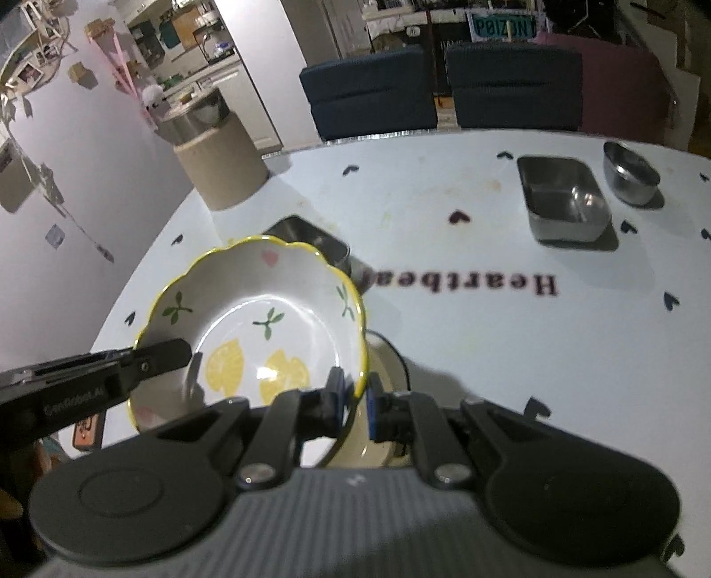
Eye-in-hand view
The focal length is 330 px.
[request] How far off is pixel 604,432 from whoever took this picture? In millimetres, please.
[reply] 208 mm
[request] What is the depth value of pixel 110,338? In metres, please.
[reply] 0.460 m
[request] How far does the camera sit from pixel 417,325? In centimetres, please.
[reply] 32.4 cm
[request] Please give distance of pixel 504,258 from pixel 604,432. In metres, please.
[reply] 0.213 m
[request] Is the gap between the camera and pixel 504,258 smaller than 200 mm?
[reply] no
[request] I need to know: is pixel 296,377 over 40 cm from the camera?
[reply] no
